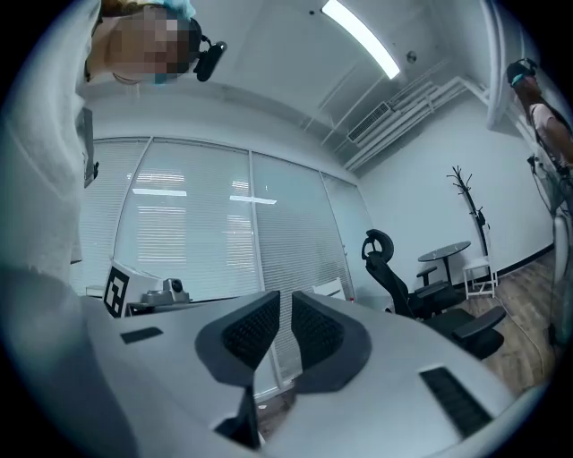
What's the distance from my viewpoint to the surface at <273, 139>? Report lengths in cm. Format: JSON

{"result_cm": 182.6}

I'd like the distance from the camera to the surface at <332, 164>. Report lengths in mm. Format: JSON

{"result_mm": 2504}

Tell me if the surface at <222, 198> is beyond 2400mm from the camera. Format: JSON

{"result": false}

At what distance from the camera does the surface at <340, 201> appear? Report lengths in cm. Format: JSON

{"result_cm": 208.8}

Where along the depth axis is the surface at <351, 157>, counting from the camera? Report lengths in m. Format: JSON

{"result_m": 2.784}

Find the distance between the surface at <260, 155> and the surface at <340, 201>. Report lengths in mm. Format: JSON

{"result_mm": 1428}

